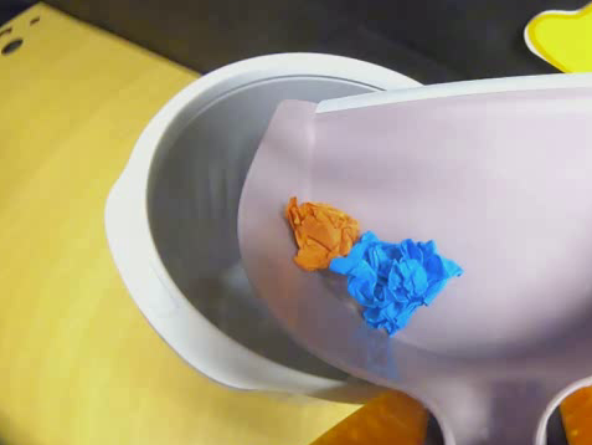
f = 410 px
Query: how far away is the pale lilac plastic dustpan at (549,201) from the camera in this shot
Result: 13.4 centimeters.
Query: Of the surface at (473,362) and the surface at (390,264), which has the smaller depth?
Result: The surface at (473,362).
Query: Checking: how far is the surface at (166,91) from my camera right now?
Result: 52.2 centimeters.
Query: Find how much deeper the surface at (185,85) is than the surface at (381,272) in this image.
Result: 37.4 centimeters.
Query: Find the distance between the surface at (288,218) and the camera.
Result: 18.0 centimeters.
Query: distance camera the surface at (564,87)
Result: 13.5 centimeters.
